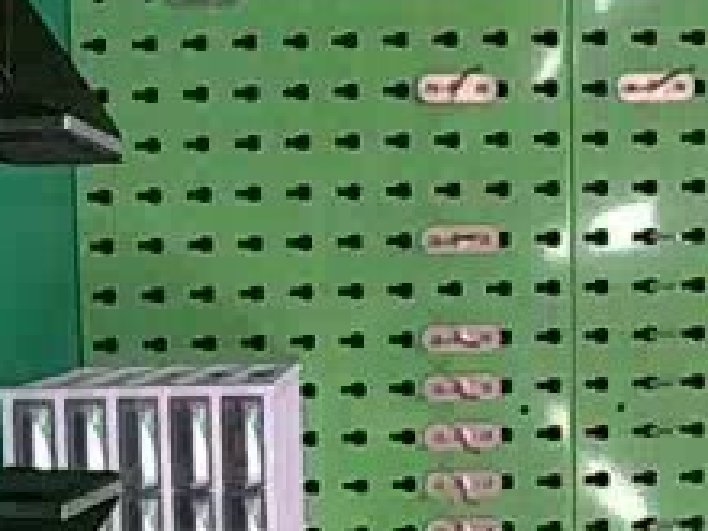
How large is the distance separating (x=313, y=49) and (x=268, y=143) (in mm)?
103

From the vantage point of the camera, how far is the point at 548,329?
71.5 centimetres

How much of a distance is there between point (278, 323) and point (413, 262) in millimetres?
150

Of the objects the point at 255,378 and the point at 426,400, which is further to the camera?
the point at 426,400

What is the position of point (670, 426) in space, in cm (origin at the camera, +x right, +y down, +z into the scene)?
(32.7, 16.6, 68.1)

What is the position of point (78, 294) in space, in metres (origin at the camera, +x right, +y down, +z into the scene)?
(-0.274, 0.030, 0.721)

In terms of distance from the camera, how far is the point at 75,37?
0.73m

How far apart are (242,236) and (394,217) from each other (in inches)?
6.00

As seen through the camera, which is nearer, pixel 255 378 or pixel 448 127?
pixel 255 378

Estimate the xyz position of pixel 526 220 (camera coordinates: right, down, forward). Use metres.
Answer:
(0.174, -0.045, 0.693)

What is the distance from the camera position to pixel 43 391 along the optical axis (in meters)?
0.57

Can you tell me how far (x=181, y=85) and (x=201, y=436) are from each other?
0.36 metres

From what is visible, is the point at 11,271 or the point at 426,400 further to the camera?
the point at 426,400

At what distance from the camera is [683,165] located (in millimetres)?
682

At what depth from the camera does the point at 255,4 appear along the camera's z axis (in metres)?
0.71

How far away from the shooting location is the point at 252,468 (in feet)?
1.79

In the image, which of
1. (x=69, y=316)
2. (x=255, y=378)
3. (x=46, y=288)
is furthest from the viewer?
(x=69, y=316)

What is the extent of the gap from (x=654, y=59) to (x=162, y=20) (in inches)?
19.37

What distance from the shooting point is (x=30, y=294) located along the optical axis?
63.3 centimetres

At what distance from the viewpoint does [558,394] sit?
687 mm

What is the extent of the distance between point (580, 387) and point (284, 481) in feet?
1.02

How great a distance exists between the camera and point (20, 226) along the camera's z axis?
24.56 inches

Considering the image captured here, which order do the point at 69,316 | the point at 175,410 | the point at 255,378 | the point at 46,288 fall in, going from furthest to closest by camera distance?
the point at 69,316, the point at 46,288, the point at 255,378, the point at 175,410
